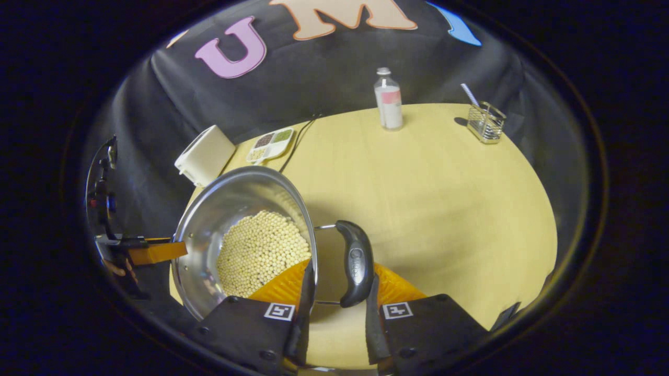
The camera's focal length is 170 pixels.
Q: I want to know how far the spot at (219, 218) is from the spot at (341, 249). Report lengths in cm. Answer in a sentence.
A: The actual distance between the spot at (219, 218) and the spot at (341, 249) is close to 19.9 centimetres.
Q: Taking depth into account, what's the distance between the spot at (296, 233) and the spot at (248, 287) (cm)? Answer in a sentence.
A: The estimated distance from the spot at (248, 287) to the spot at (296, 233) is 10.8 centimetres.
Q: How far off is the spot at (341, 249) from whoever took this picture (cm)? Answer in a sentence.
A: In this image, the depth of the spot at (341, 249) is roughly 23.5 centimetres.
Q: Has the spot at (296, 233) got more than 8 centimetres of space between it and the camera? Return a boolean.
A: true
